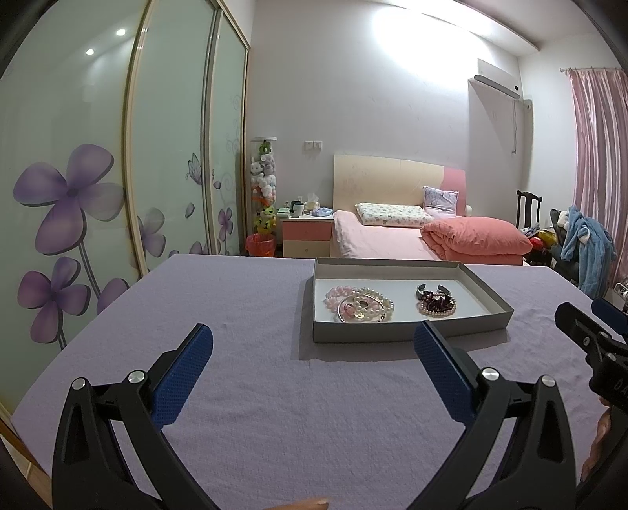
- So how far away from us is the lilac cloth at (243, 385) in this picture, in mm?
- The camera is 225 millimetres from the lilac cloth at (243, 385).
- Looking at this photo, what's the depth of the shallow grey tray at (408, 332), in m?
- Close to 0.285 metres.
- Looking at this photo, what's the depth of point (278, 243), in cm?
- Around 225.7 centimetres.
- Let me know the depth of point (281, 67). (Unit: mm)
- The camera is 1849 millimetres from point (281, 67).
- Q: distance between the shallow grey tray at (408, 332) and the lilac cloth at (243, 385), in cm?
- Best guess: 21.0 centimetres.
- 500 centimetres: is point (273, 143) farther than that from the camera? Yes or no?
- No
